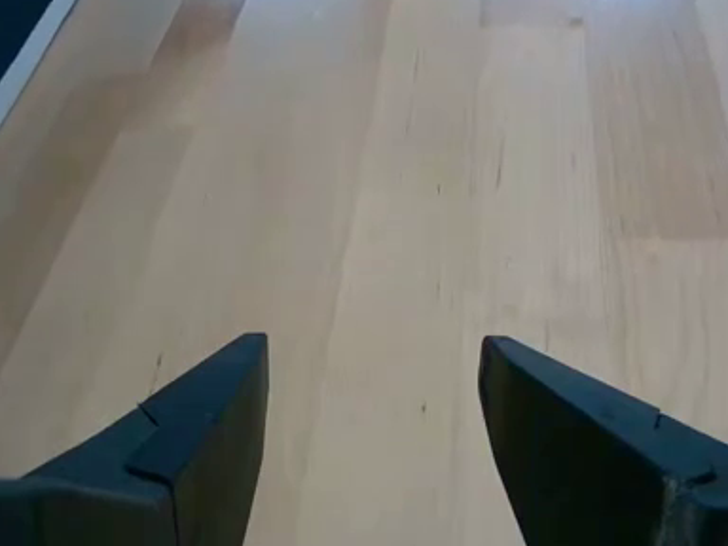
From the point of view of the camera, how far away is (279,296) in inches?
9.70

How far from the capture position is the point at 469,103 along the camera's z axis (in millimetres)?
292

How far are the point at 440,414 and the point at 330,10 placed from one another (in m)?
0.248

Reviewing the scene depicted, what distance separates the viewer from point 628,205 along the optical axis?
0.248 meters

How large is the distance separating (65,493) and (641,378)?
0.670ft

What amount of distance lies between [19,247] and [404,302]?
191 mm

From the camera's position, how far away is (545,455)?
82 mm

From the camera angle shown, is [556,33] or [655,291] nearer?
[655,291]

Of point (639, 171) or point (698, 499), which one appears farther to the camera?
point (639, 171)

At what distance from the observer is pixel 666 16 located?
306 mm

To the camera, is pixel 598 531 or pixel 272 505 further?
pixel 272 505

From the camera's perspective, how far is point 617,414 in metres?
0.076

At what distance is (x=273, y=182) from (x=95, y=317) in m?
0.100

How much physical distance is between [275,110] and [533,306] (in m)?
0.163

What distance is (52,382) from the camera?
240 millimetres

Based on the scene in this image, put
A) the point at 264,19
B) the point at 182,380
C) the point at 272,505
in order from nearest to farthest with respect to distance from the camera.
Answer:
the point at 182,380 < the point at 272,505 < the point at 264,19

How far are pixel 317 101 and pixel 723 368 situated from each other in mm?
208

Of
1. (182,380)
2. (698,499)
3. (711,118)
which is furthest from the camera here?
(711,118)

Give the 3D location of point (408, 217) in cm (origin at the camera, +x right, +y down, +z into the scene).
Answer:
(1.8, -2.4, 26.0)

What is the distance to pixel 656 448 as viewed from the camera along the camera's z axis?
0.068 meters

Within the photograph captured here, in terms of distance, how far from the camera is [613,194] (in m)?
0.252

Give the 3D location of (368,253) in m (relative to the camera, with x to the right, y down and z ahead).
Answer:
(0.001, -0.008, 0.252)

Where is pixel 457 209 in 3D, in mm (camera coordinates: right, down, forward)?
(38, -26, 258)
